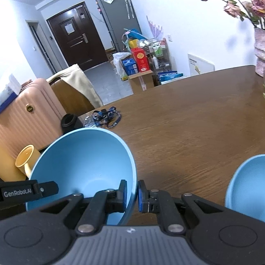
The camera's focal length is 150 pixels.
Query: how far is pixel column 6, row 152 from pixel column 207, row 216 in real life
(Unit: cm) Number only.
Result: 60.0
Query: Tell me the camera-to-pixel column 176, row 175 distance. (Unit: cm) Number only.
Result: 31.6
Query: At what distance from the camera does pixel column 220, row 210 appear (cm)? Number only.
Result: 6.2
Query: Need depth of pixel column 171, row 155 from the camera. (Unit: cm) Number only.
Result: 35.9
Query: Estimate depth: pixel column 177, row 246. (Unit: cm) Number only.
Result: 4.2
